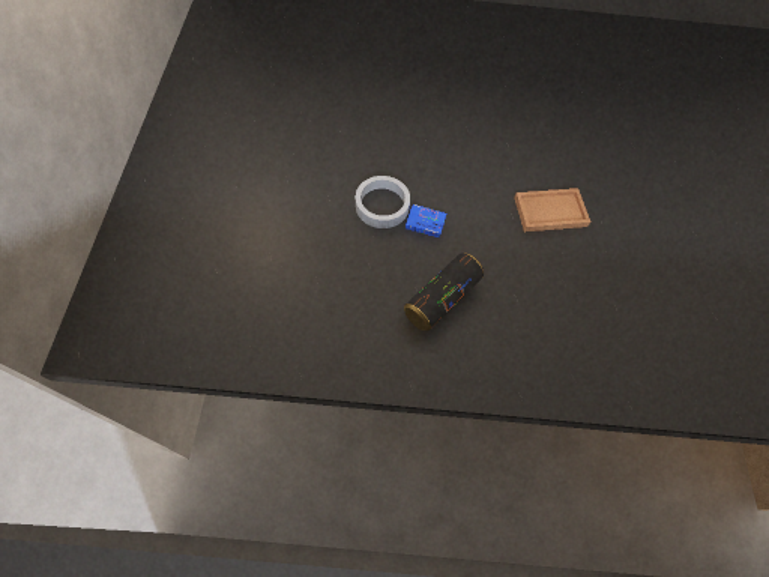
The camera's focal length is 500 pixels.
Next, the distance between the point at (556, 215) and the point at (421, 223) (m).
0.241 m
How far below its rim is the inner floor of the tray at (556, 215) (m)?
0.008 m
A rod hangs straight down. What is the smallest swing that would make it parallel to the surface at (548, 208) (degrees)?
90 degrees
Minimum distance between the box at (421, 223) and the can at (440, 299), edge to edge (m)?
0.056 m
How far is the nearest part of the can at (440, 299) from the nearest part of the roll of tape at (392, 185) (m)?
0.119 m
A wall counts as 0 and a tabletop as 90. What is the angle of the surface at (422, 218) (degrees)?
89 degrees
